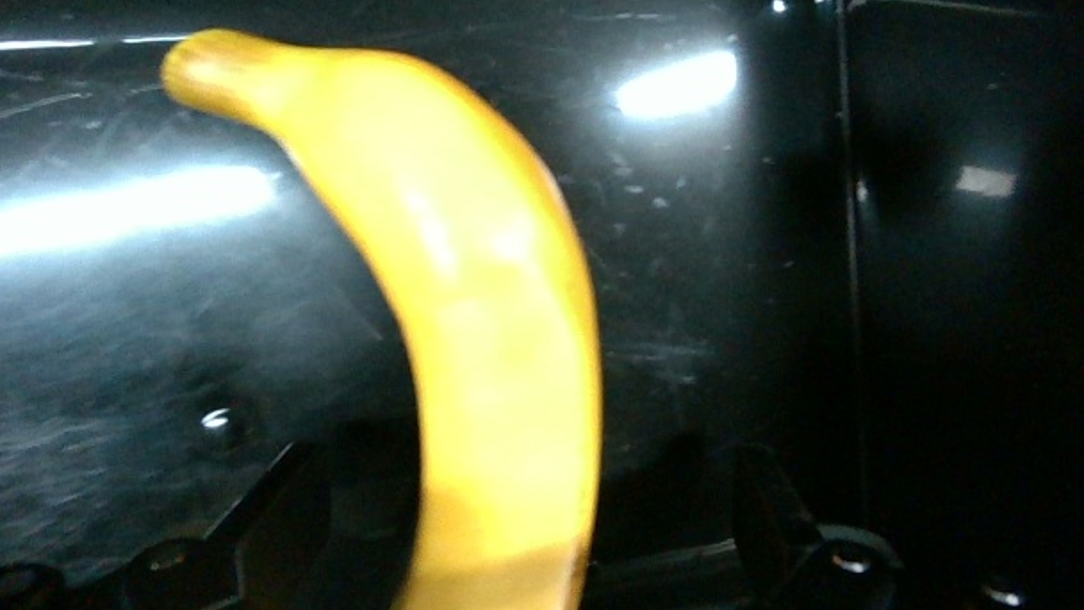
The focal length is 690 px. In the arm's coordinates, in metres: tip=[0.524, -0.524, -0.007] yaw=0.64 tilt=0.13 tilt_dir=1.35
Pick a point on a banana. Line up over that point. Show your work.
Banana: pixel (487, 313)
Going straight down, the gripper lands at: (532, 493)
Offset right in the picture ≈ -0.008 m
Offset up in the picture ≈ 0.050 m
Picture right, in the arm's axes = (cos(yaw), sin(yaw)) = (cos(0.64), sin(0.64)) = (0.802, 0.597)
Picture up, in the arm's axes = (-sin(yaw), cos(yaw)) = (-0.597, 0.802)
Move = offset right * picture right + offset up * picture up = -0.008 * (0.802, 0.597) + 0.050 * (-0.597, 0.802) = (-0.036, 0.035) m
New position = tip + move = (0.524, -0.524) + (-0.036, 0.035) = (0.488, -0.489) m
Length of the move = sqrt((-0.036)^2 + 0.035^2) = 0.050 m
Lined up before moving (within 0.02 m)? 0.050 >= 0.02, so no
